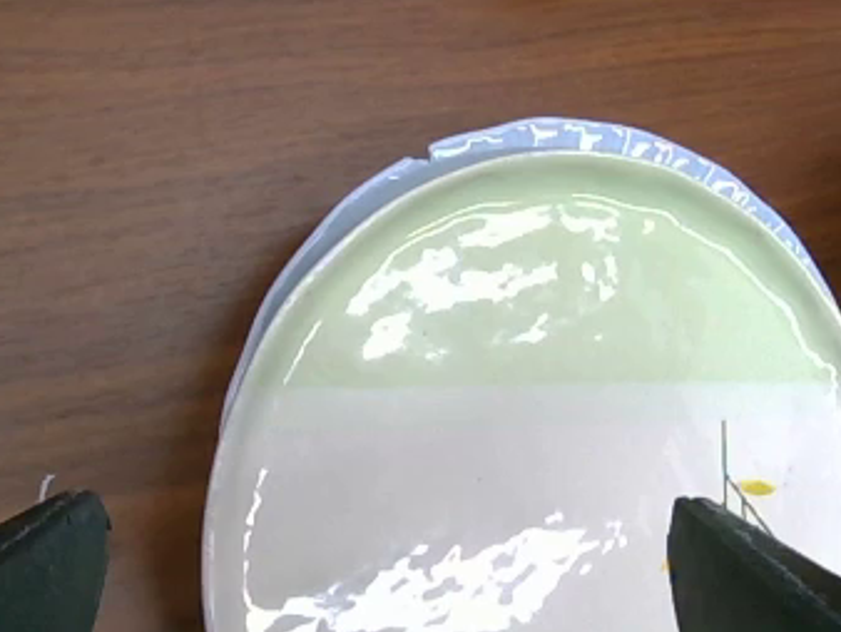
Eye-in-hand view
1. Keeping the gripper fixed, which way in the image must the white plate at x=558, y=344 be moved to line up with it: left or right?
Left.
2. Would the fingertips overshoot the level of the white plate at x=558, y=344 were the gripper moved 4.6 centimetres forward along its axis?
No.
